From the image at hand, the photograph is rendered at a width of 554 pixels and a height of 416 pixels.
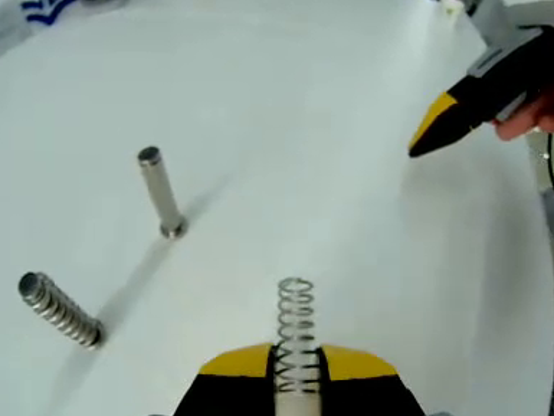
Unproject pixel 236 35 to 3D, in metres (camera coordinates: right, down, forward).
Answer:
(-0.063, -0.257, 0.403)

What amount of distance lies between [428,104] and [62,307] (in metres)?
0.35

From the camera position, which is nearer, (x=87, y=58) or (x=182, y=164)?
(x=182, y=164)

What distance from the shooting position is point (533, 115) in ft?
0.47

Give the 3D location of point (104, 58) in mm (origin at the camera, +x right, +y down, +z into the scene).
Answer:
(-260, -220, 363)

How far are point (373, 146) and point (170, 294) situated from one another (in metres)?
0.18

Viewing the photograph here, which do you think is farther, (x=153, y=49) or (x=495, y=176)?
(x=153, y=49)

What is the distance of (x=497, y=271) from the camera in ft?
0.52

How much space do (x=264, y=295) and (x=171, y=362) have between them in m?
0.06

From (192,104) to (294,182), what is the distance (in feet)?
0.44

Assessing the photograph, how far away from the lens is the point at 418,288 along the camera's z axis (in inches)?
5.99

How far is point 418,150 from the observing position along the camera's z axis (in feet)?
0.59

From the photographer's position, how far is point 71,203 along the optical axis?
0.18 meters

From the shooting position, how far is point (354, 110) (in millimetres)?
267

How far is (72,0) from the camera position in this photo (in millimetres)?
1383

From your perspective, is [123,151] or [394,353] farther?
[123,151]

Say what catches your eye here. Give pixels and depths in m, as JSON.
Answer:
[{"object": "small coil spring", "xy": [297, 318], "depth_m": 0.141}]

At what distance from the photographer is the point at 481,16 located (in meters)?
0.81
